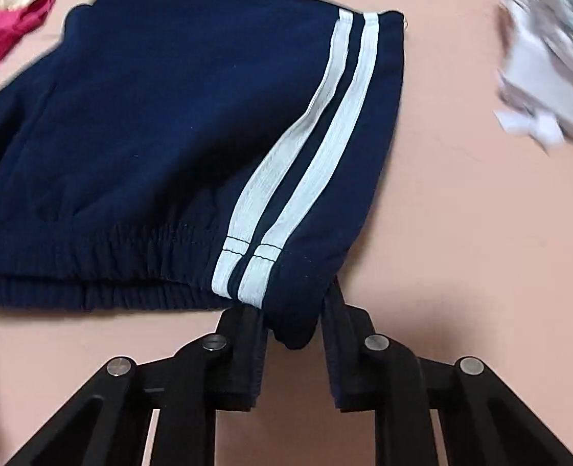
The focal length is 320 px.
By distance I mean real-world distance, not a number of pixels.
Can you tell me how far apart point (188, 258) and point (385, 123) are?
0.338 ft

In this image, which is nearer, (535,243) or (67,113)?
(535,243)

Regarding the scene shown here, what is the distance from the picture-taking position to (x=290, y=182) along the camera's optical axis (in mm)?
122

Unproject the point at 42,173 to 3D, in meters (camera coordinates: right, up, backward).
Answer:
(-0.133, 0.028, -0.130)

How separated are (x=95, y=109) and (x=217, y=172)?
0.091m

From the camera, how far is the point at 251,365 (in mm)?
73

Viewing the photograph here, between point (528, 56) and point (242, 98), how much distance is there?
0.568 feet

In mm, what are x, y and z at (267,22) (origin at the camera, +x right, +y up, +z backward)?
(-12, 122, -153)

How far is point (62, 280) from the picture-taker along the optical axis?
11.8cm

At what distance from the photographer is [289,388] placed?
10.8 cm

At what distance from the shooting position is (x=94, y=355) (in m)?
0.111

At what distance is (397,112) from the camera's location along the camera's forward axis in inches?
5.56

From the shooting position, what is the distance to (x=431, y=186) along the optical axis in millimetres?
129

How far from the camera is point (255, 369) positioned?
73 mm

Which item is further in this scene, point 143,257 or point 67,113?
point 67,113

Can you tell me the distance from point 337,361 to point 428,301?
0.060m
